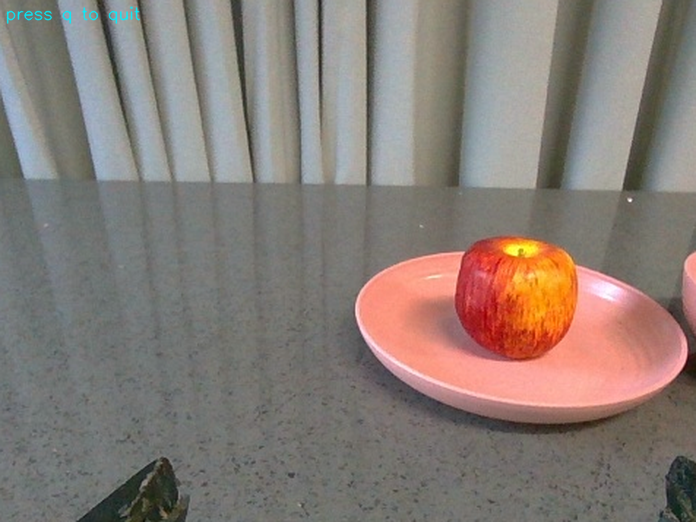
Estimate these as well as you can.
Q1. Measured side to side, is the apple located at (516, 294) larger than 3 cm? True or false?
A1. true

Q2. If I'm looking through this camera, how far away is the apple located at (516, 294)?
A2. 31.6 cm

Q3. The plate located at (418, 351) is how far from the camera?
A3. 35.5 cm

